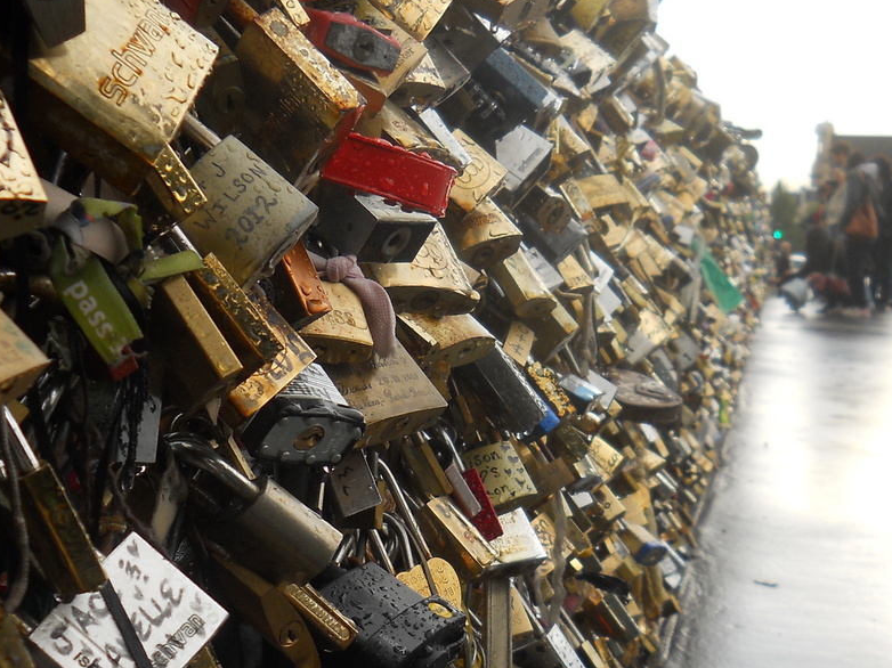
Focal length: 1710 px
Question: depth of the gold padlock at pixel column 120, row 82
Answer in a sentence.
Answer: I'd say 37.4 cm.

Question: Taking depth into account, what's the distance between the black padlock at pixel column 388, row 638 and the red padlock at pixel column 391, row 172? Answer in a sentence.
Answer: That's roughly 15.3 cm.

